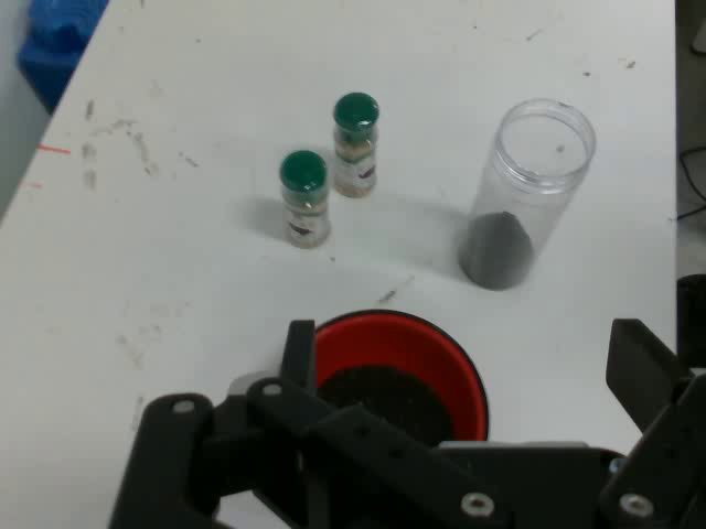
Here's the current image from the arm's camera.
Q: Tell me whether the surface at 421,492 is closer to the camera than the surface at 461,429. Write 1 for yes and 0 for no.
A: 1
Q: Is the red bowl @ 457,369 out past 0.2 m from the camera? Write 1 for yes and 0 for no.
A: 1
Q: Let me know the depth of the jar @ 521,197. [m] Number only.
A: 0.438
